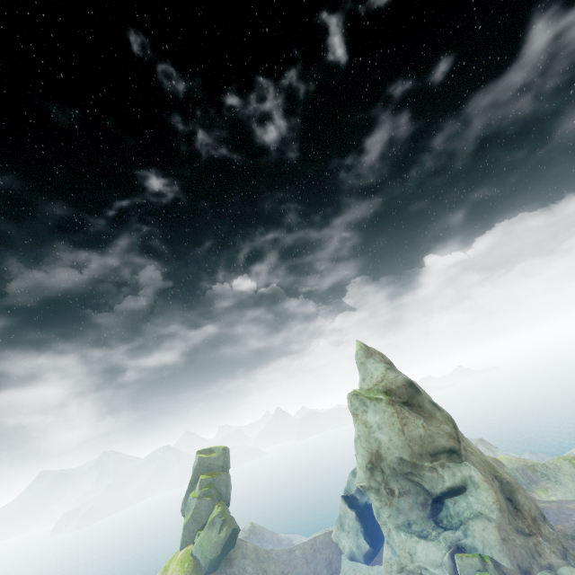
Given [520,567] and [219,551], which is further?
[219,551]

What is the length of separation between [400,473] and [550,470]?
125ft

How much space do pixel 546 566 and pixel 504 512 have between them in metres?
3.90

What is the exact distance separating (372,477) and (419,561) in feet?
26.0

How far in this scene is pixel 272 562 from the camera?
156 ft

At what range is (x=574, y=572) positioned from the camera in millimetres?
23250

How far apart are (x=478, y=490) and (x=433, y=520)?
221 inches

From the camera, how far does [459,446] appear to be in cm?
3253

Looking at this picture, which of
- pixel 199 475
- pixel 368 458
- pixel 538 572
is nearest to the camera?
pixel 538 572

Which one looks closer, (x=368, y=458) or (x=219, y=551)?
(x=368, y=458)

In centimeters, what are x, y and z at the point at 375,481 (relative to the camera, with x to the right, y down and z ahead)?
(1018, 2250, 3341)

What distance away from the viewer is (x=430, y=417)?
34.8m

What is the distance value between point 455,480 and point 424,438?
4440 mm

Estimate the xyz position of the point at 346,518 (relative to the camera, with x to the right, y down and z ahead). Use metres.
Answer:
(9.61, 37.77, 46.94)

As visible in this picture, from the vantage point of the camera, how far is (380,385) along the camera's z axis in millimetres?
37750

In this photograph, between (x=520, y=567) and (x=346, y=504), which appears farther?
(x=346, y=504)

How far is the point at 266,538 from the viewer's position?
6506 centimetres

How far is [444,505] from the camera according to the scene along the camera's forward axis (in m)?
30.4

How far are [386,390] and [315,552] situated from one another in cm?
3416

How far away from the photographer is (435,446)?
3234cm

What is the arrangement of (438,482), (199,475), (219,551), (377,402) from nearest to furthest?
(438,482)
(377,402)
(219,551)
(199,475)

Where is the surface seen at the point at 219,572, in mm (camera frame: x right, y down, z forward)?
(-10566, 44431, 44781)

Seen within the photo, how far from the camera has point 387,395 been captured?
3694cm
